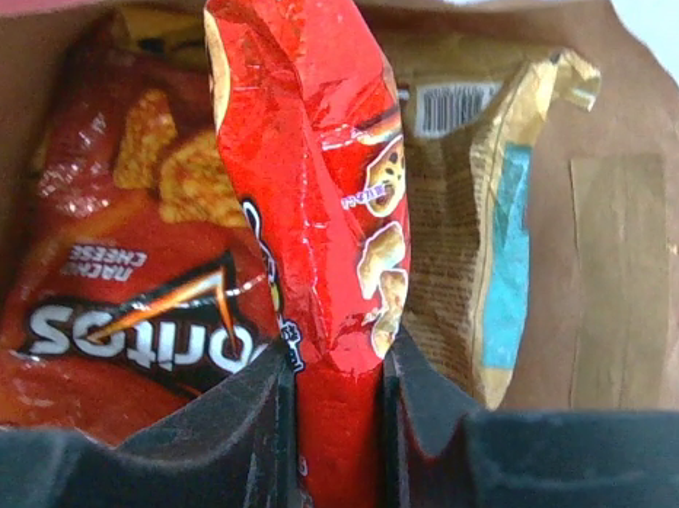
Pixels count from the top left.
The camera sees the spot at (x=197, y=299) at a depth of 25.7 cm.
From the lens, the spot at (x=9, y=326) is about 25.1 cm away.
The camera is separated from the spot at (x=136, y=379) by 26.0 cm.
The camera's distance to the spot at (x=340, y=411) comes out to 11.0 cm.
The spot at (x=499, y=157) and the spot at (x=131, y=382) differ in depth, and the closer of them is the spot at (x=499, y=157).
